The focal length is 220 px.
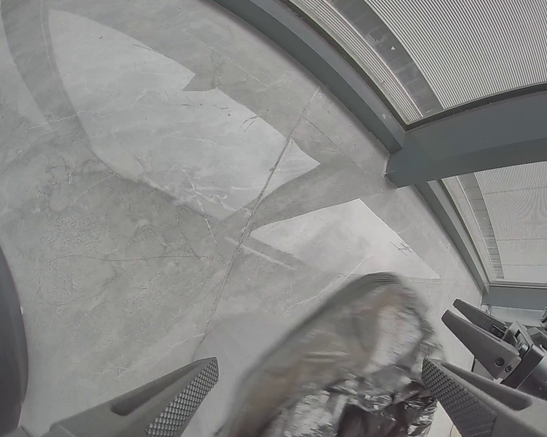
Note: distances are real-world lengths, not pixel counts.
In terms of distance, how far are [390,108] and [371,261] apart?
411 mm

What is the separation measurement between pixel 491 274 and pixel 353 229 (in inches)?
52.81

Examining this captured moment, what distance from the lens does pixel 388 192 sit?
51.6cm

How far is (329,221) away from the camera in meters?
0.407

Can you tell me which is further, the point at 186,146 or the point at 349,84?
the point at 349,84

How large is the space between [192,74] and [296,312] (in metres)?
0.431

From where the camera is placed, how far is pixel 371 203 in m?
0.477

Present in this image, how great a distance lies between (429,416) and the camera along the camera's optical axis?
0.126 metres

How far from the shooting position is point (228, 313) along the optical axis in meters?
0.296

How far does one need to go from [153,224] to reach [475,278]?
60.36 inches

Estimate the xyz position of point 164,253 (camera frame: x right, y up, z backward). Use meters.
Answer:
(-0.144, -0.042, -0.272)

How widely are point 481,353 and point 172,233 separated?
0.375 m

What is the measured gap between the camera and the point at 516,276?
768 millimetres

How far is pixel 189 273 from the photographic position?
11.13 inches

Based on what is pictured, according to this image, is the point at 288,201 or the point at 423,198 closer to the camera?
the point at 288,201

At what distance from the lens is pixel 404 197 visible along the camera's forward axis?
555 mm

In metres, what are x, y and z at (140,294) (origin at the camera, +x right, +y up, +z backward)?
(-0.173, -0.089, -0.249)

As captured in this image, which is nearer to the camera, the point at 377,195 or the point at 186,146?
the point at 186,146

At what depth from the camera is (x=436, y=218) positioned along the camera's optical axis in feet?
2.149

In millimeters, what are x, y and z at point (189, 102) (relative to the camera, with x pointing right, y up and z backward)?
(-131, 176, -313)

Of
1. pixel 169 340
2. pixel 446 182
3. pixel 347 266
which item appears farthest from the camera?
pixel 446 182

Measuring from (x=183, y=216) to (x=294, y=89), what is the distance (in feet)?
1.056

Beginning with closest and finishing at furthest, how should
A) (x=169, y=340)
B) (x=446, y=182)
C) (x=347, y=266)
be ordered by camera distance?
1. (x=169, y=340)
2. (x=347, y=266)
3. (x=446, y=182)
